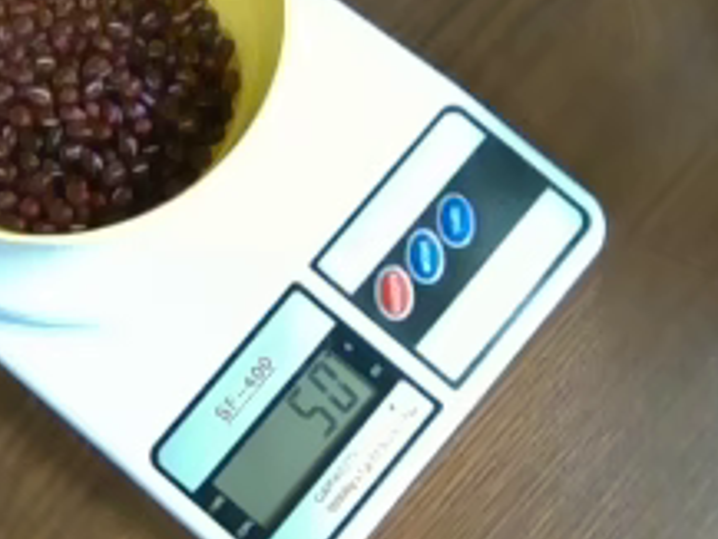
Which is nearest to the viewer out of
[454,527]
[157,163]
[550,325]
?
[157,163]

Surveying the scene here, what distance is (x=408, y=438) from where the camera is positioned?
0.32m

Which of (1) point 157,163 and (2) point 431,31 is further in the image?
(2) point 431,31

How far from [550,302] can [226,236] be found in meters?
0.10

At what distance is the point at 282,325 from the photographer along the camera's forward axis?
316 millimetres

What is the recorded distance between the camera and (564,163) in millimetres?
366

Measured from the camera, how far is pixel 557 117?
0.37m

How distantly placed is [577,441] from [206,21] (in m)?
0.17

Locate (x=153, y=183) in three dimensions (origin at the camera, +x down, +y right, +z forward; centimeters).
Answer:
(-2.4, -5.7, 29.5)

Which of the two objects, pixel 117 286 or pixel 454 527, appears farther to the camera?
pixel 454 527

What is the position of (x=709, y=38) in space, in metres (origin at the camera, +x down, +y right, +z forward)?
(-0.074, 0.109, 0.386)

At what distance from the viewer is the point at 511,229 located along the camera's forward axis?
0.34 meters

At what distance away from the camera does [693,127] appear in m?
0.38

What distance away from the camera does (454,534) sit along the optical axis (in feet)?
1.08

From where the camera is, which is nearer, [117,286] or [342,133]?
[117,286]

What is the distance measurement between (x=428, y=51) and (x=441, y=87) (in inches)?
1.26

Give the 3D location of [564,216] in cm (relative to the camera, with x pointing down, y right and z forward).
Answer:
(-1.5, 5.8, 34.2)

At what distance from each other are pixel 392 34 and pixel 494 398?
4.87 inches

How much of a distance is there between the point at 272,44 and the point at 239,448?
11.2 cm

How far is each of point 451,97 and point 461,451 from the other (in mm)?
107

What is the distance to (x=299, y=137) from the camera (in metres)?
0.33

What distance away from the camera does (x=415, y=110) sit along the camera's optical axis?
340 mm

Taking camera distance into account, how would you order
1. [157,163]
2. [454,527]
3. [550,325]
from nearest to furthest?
[157,163] → [454,527] → [550,325]
